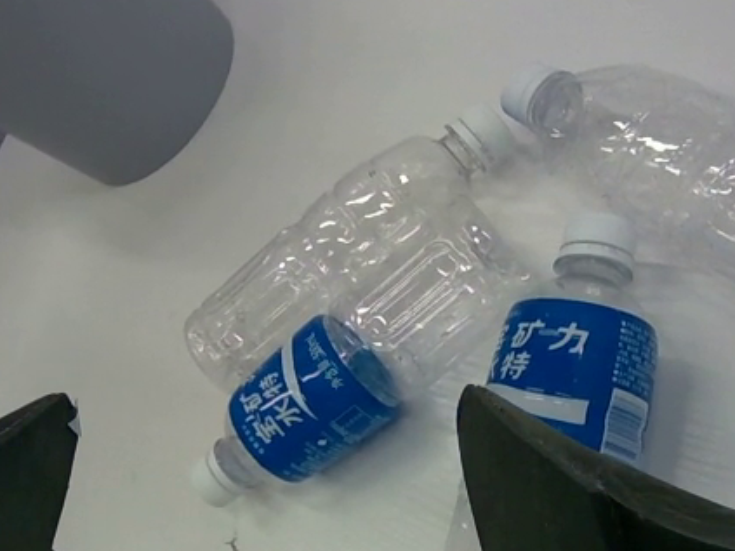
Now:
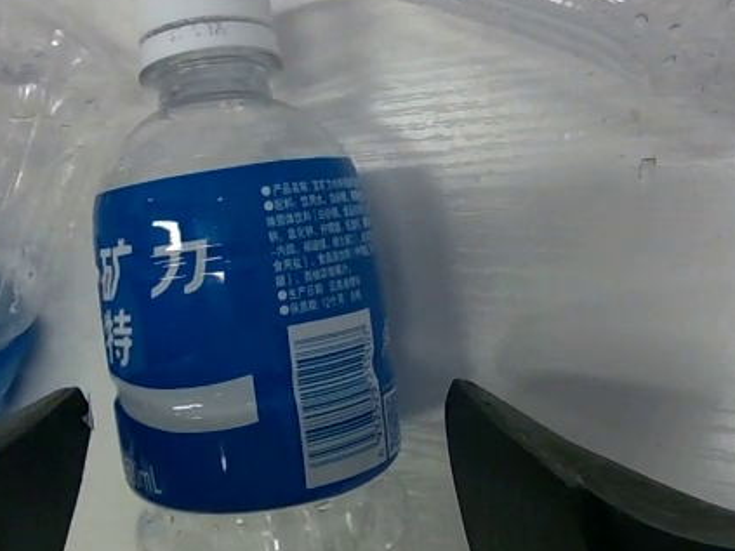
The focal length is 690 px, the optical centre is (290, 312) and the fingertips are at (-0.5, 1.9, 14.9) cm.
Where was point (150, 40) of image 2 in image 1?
[572, 245]
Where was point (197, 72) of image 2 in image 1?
[589, 265]
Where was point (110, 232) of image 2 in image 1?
[531, 315]
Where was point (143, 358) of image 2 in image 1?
[529, 376]
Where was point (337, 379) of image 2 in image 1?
[626, 426]
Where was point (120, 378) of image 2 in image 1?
[508, 385]
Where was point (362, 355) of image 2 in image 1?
[639, 423]
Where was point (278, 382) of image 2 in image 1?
[599, 411]
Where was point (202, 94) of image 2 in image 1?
[588, 275]
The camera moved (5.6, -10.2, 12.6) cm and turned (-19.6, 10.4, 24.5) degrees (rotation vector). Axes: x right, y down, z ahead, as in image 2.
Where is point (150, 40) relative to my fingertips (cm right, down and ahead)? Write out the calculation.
In image 1: (572, 245)
Lens distortion: small
Corrected for the turn = (572, 245) rotated by (19.6, -10.4, -24.5) degrees = (354, -92)
Parallax in x = 354 - 150 = 204 px
Pixels from centre = 354 - 290 = 64 px
Depth = (focal length · move right - pixels from centre · move ahead) / parallax = (690 · 5.6 - 64 · 12.6) / 204 = (3864 - 806.4) / 204 = 3057.6 / 204 = 15.0 cm
Right of the camera = (x - centre x) · depth / focal length = (150 - 290) · 15.0 / 690 = -3.0 cm
Down from the camera = (y - centre y) · depth / focal length = (40 - 312) · 15.0 / 690 = -5.9 cm
Offset = (right, down, depth) - fingertips = (-3.0, -5.9, 15.0) - (-0.5, 1.9, 14.9) = (-2.5, -7.8, 0.1) cm
Between the fingers? no
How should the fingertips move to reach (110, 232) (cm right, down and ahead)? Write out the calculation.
In image 1: (531, 315)
Lens distortion: small
Corrected for the turn = (531, 315) rotated by (19.6, -10.4, -24.5) degrees = (341, 1)
Parallax in x = 341 - 110 = 231 px
Pixels from centre = 341 - 290 = 51 px
Depth = (focal length · move right - pixels from centre · move ahead) / parallax = (690 · 5.6 - 51 · 12.6) / 231 = (3864 - 642.6) / 231 = 3221.4 / 231 = 13.9 cm
Right of the camera = (x - centre x) · depth / focal length = (110 - 290) · 13.9 / 690 = -3.6 cm
Down from the camera = (y - centre y) · depth / focal length = (232 - 312) · 13.9 / 690 = -1.6 cm
Offset = (right, down, depth) - fingertips = (-3.6, -1.6, 13.9) - (-0.5, 1.9, 14.9) = (-3.1, -3.5, -1.0) cm
Between the fingers? no
